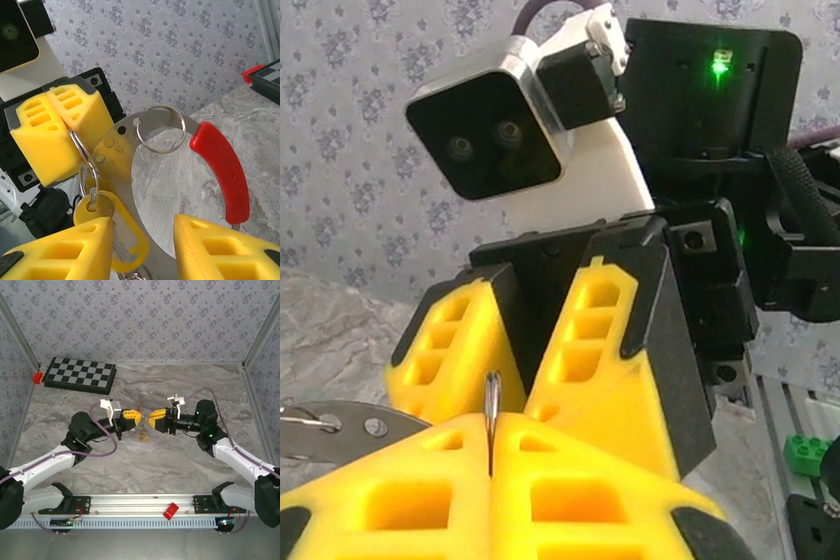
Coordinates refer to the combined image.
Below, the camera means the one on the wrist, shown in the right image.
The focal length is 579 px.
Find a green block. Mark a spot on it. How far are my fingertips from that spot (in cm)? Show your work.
Where the fingertips would meet: pixel (487, 449), depth: about 9.3 cm
Green block: pixel (804, 453), depth: about 54.1 cm
Forward = object depth - fingertip depth = 54.1 - 9.3 = 44.8 cm
Right of the fingertips: about 30.6 cm
Down from the fingertips: about 17.4 cm
Total distance = sqrt(forward^2 + right^2 + down^2) = sqrt(44.8^2 + 30.6^2 + 17.4^2) = 57.0 cm
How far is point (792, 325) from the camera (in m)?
0.675
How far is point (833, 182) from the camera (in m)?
0.269
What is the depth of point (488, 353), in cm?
17.0
